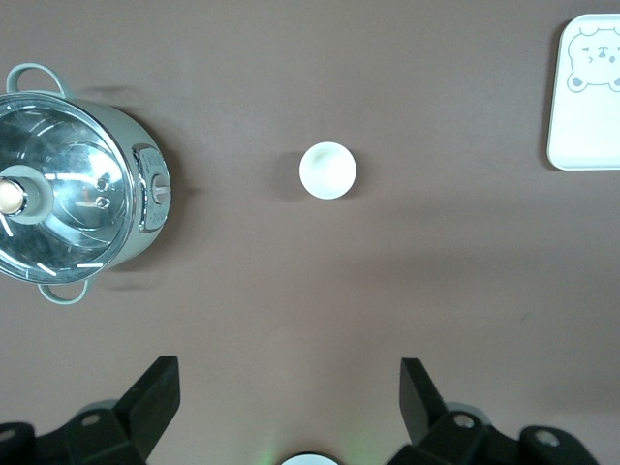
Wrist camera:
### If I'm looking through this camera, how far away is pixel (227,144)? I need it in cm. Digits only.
59.0

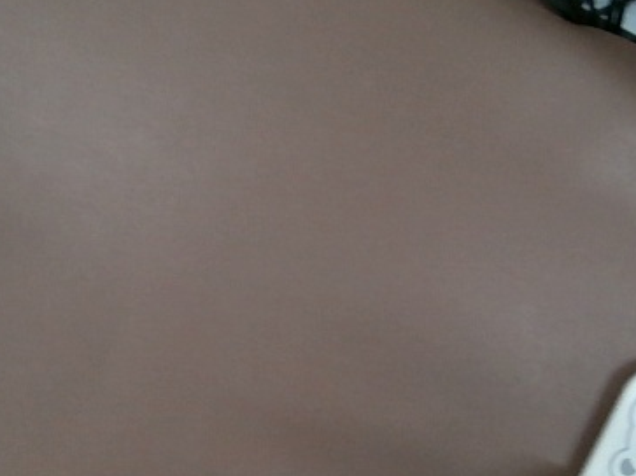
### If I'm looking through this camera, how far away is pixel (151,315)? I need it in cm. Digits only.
50.9

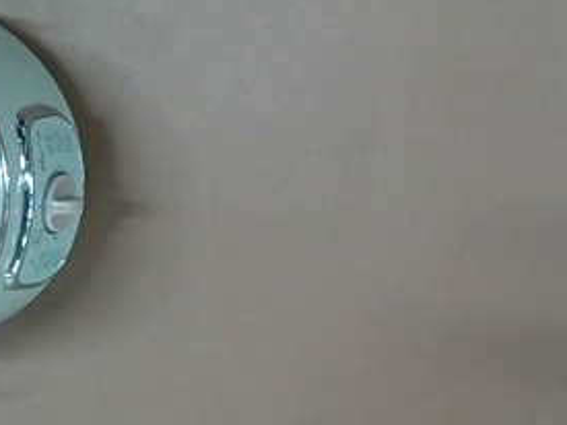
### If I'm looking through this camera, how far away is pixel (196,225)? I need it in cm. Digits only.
62.6

